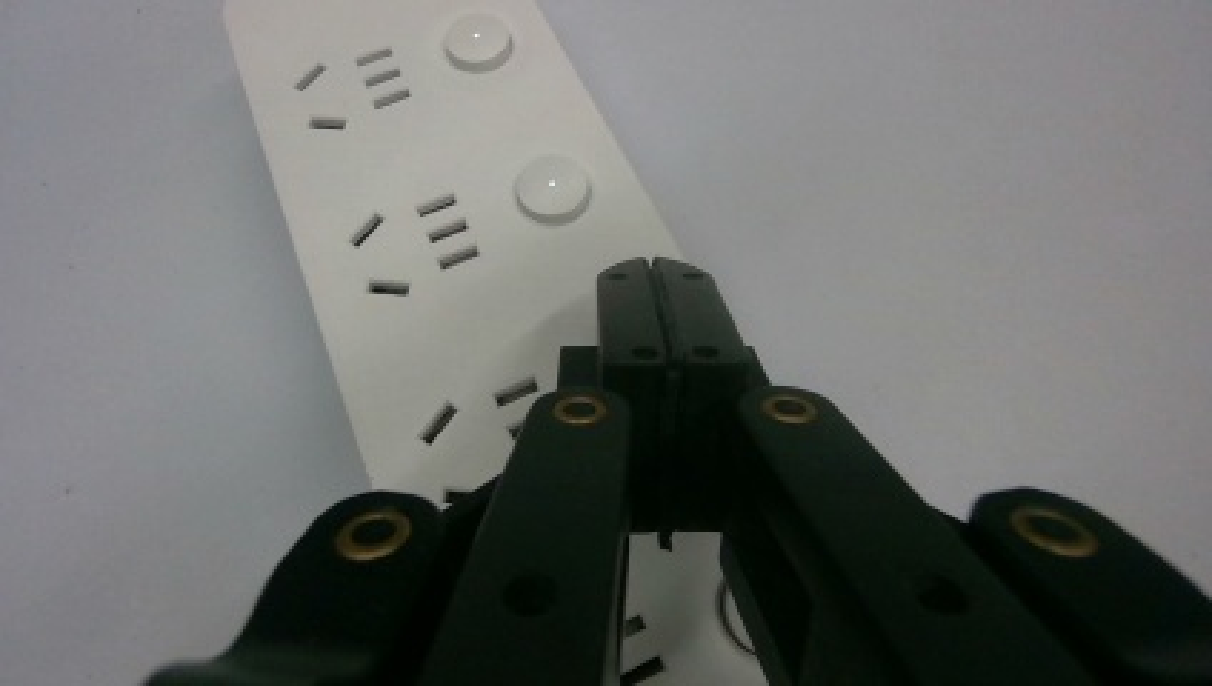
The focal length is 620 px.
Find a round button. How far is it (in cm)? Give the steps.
Pixel: (478, 35)
Edge pixels: (447, 44), (510, 44)
Size in pixels = 510 - 447 = 63 px
Actual size: about 1.4 cm
Depth = focal length * actual size / size in pixels = 620 * 1.4 / 63 = 13.8 cm
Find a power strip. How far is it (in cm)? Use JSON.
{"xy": [464, 198], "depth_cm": 12.6}
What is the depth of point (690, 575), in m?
0.09
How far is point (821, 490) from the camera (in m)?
0.06
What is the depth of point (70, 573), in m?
0.13
